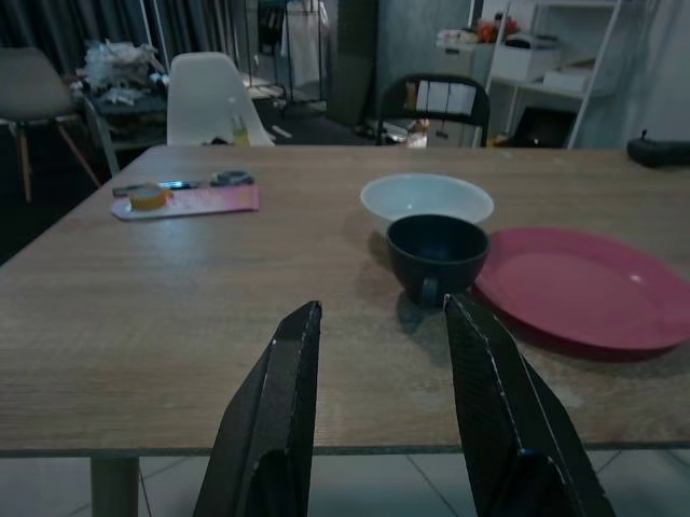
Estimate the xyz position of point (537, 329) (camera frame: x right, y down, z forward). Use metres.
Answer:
(0.152, 0.057, 0.347)

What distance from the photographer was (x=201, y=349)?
1.123 feet

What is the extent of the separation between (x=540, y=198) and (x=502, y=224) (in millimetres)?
117

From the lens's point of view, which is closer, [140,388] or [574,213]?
[140,388]

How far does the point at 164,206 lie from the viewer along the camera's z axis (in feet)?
1.851

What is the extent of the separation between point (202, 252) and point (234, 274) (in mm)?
61

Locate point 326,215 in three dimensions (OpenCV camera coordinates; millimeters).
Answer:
(-24, -52, 552)

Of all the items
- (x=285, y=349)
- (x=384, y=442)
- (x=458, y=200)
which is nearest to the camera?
(x=285, y=349)

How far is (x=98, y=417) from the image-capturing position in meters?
0.286

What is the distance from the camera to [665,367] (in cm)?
32.8

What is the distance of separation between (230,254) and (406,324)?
209mm

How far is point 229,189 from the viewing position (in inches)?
24.18

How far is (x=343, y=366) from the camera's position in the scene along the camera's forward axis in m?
0.325

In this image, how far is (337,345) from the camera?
13.60 inches

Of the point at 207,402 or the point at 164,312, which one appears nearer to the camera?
the point at 207,402

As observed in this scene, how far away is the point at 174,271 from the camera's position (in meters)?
0.438

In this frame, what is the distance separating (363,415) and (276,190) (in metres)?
0.404

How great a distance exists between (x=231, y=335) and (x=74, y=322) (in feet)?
0.447

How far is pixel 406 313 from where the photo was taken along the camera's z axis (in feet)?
1.248

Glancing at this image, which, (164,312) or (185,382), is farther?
(164,312)

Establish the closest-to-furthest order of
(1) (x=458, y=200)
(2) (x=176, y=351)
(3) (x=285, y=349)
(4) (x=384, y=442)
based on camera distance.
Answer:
1. (3) (x=285, y=349)
2. (4) (x=384, y=442)
3. (2) (x=176, y=351)
4. (1) (x=458, y=200)

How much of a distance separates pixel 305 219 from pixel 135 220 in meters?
0.207

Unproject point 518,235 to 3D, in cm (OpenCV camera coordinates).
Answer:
(18.8, -2.4, 47.7)
